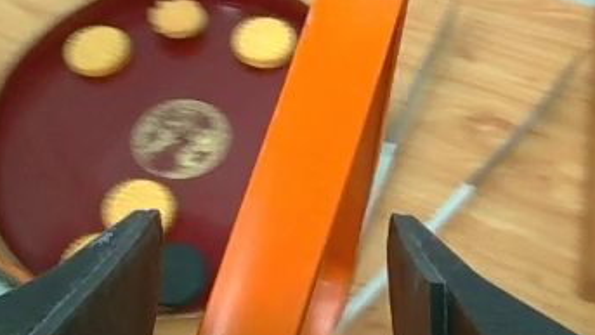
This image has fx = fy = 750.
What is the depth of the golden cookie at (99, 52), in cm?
62.7
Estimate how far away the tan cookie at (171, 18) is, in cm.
63.2
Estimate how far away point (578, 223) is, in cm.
52.6
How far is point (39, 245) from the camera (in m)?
0.53
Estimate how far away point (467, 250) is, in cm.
51.9
